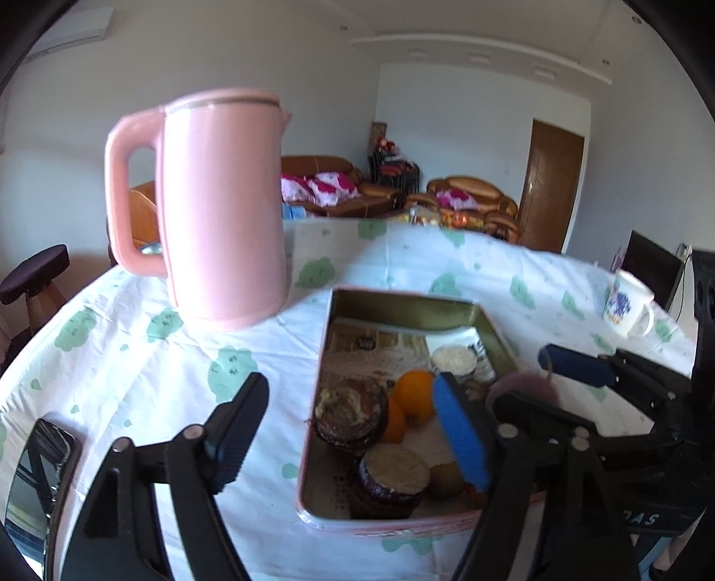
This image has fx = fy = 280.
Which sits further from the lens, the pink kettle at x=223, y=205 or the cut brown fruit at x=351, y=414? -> pink kettle
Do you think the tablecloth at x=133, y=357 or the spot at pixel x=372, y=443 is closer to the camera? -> spot at pixel x=372, y=443
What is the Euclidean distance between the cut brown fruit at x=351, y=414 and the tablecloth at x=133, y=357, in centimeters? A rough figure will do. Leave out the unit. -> 22
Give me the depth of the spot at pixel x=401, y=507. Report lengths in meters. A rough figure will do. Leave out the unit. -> 0.10
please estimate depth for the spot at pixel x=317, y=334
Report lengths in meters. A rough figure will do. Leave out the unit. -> 0.26
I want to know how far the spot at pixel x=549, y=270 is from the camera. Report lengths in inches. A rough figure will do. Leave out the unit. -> 15
